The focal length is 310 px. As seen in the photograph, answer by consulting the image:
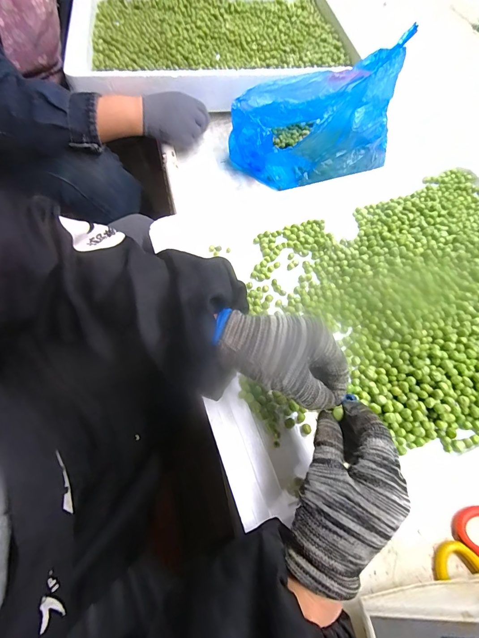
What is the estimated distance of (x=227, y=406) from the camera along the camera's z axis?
32.8 cm

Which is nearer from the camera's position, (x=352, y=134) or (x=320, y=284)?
(x=320, y=284)

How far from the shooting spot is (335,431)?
248 millimetres

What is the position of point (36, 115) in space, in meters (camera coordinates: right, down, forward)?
(-0.313, -0.314, 0.478)

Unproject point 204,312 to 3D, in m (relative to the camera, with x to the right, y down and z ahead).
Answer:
(-0.025, -0.005, 0.217)

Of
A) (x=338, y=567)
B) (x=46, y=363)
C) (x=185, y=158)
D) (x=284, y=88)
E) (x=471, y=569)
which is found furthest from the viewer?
(x=185, y=158)

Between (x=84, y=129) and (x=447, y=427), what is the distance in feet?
2.168

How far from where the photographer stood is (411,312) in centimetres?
37.2

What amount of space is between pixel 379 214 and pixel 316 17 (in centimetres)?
58.2

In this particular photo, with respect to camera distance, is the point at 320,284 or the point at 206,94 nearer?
the point at 320,284

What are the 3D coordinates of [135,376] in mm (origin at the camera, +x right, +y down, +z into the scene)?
(-152, 84, 455)

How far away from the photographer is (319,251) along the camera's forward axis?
441 mm

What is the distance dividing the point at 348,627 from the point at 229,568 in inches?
3.73

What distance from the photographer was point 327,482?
0.221 meters

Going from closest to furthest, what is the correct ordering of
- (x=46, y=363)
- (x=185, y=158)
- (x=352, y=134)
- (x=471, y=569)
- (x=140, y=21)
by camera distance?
(x=471, y=569) → (x=46, y=363) → (x=352, y=134) → (x=185, y=158) → (x=140, y=21)

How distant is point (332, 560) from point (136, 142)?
123.3cm

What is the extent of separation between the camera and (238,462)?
30.0cm

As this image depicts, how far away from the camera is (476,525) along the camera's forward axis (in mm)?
339

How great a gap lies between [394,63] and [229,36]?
0.396 meters

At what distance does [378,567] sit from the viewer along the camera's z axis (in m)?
0.317

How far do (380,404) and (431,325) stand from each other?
4.51 inches

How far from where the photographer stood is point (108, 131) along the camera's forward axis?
1.736 ft

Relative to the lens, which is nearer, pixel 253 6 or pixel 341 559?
pixel 341 559
